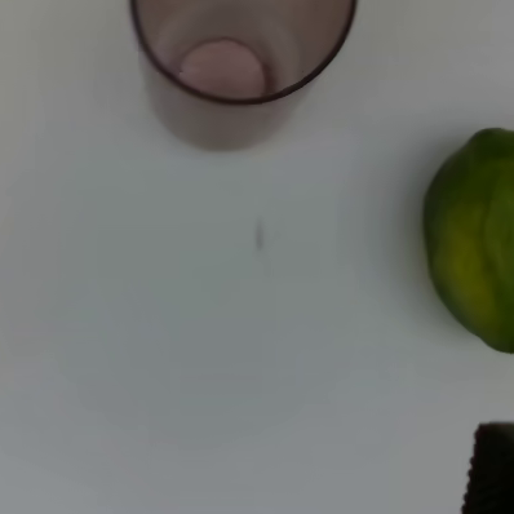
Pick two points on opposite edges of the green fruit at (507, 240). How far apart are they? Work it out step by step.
Real size ≈ 8.2 cm
Edge pixels: (507, 131), (507, 353)
Size in pixels = 353 - 131 = 222 px
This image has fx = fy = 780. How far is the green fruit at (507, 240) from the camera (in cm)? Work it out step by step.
Depth = focal length * real size / size in pixels = 780 * 8.2 / 222 = 28.8 cm
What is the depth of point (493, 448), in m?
0.112
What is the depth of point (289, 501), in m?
0.322
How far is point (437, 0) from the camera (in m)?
0.339
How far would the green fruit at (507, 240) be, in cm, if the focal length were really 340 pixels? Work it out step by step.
Depth = focal length * real size / size in pixels = 340 * 8.2 / 222 = 12.6 cm
